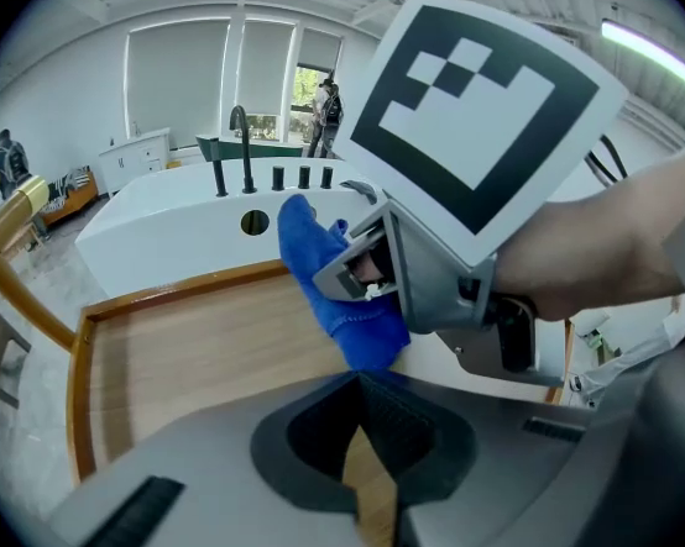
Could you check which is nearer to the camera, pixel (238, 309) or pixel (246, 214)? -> pixel (238, 309)
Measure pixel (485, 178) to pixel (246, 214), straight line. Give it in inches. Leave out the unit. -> 28.8
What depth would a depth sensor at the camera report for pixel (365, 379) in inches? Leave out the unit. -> 2.9
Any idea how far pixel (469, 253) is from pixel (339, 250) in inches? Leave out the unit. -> 4.6
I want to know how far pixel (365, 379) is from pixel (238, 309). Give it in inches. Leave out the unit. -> 5.3
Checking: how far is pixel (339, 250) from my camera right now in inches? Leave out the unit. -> 6.4
